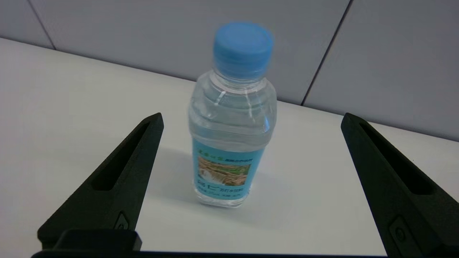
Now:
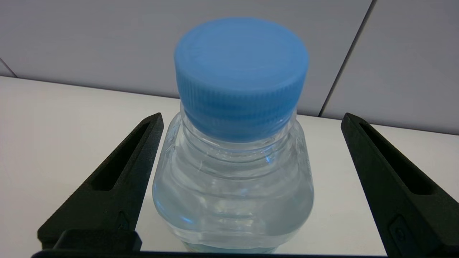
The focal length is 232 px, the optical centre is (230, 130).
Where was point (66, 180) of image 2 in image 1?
[93, 132]
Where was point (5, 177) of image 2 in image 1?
[47, 125]
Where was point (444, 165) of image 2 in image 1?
hidden
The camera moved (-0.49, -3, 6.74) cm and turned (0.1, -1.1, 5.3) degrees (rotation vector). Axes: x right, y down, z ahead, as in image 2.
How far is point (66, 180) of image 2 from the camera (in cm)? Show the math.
In image 1: (93, 132)
Lens distortion: small
Corrected for the turn = (93, 132) rotated by (-0.1, 1.1, -5.3) degrees = (100, 145)
Shift in y = 145 - 180 = -35 px
Pixels from centre = 145 - 130 = 15 px
Depth = (focal length · move down - pixels from centre · move ahead) / shift = (232 · (-3) - 15 · 6.74) / (-35) = (-696 - 101.1) / (-35) = -797.1 / (-35) = 22.8 cm
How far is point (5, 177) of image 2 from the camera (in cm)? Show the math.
In image 1: (47, 125)
Lens distortion: small
Corrected for the turn = (47, 125) rotated by (-0.1, 1.1, -5.3) degrees = (54, 142)
Shift in x = 54 - 5 = 49 px
Pixels from centre = 54 - 230 = -176 px
Depth = (focal length · move right - pixels from centre · move ahead) / shift = (232 · (-0.49) - (-176) · 6.74) / 49 = (-113.68 - (-1186.24)) / 49 = 1072.56 / 49 = 21.9 cm
